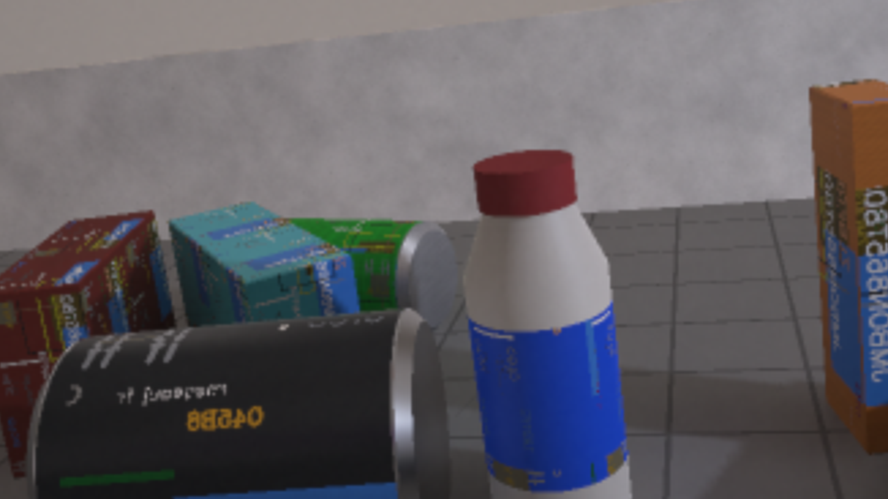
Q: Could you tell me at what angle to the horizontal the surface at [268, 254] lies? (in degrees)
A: 0
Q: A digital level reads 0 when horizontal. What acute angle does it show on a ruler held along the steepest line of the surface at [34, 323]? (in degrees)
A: 90
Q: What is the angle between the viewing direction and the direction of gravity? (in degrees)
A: 73
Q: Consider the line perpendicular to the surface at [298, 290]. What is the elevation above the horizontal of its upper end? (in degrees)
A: 0
